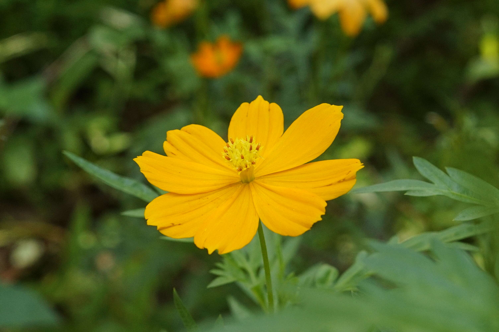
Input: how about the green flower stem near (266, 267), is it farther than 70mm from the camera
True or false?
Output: true
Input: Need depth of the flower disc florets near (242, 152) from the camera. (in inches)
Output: 6.8in
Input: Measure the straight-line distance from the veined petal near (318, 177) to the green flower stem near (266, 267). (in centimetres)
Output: 2.9cm
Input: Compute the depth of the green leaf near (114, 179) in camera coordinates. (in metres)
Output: 0.166m
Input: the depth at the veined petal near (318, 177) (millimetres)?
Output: 161mm
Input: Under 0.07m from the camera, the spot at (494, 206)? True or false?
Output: false
